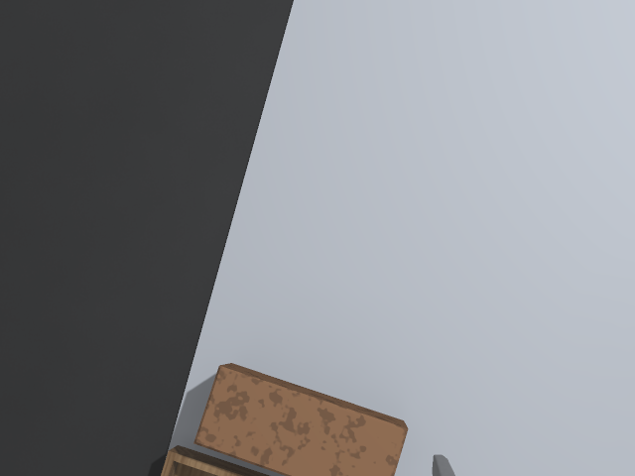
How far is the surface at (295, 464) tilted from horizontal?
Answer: 0 degrees
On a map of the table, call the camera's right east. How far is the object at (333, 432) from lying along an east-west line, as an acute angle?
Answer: 18 degrees
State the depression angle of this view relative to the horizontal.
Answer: 82 degrees
